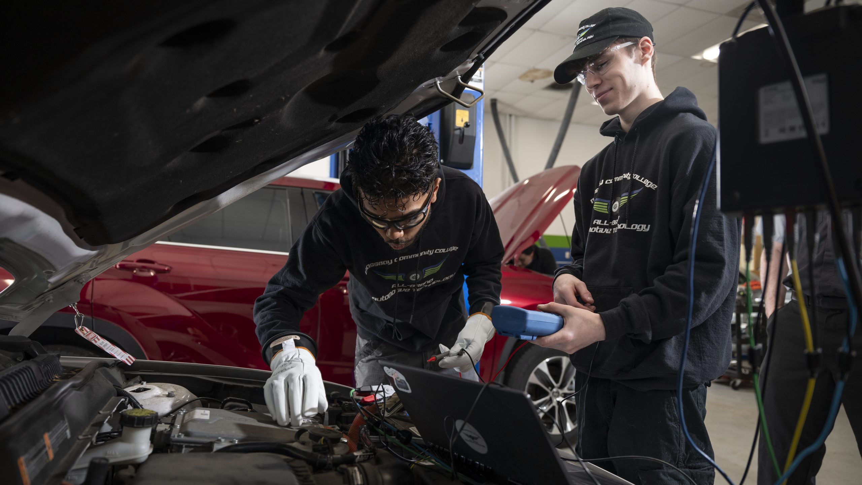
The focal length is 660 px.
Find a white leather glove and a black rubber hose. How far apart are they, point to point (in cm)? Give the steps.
White leather glove: pixel (294, 387), depth ≈ 134.3 cm
Black rubber hose: pixel (291, 454), depth ≈ 109.9 cm
Offset across the image ≈ 7.4 cm
Depth offset = 134.3 - 109.9 = 24.4 cm
Distance = √(offset across the image² + depth offset²) = √(7.4² + 24.4²) = 25.5 cm
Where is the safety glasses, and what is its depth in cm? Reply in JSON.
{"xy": [399, 222], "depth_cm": 150.3}
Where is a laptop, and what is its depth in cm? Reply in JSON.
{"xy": [487, 429], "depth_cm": 96.8}
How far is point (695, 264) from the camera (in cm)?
121.8
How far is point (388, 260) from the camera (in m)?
1.737
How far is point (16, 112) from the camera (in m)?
0.759
